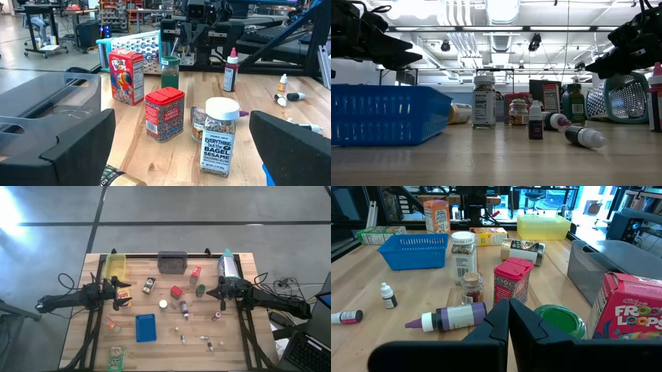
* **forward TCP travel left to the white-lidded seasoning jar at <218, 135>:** 16 centimetres
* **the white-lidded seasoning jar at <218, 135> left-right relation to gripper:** Right
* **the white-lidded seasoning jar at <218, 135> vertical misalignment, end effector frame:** 12 centimetres down
